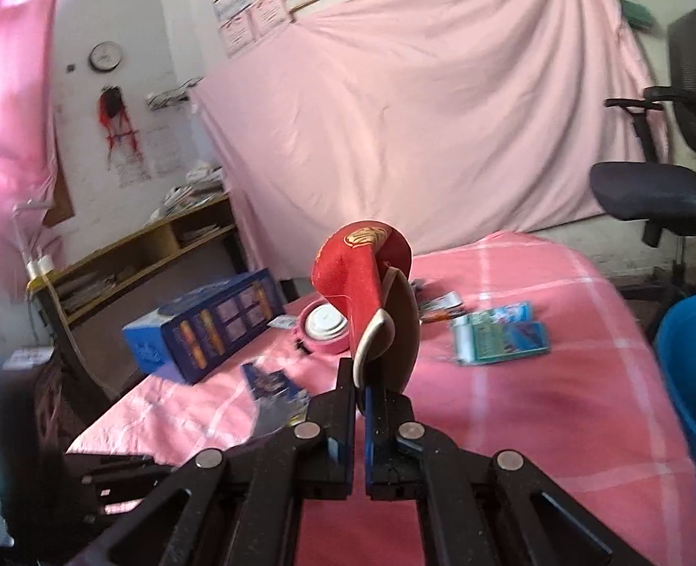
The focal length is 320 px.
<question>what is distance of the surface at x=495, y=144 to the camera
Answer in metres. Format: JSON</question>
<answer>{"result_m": 0.938}</answer>
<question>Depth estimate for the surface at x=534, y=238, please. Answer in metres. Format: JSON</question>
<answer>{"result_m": 0.349}</answer>
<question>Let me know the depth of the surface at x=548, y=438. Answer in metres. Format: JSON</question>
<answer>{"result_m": 0.123}</answer>
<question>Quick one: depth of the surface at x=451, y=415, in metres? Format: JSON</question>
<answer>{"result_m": 0.164}</answer>
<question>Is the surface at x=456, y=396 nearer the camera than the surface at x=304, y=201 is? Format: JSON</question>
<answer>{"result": true}</answer>
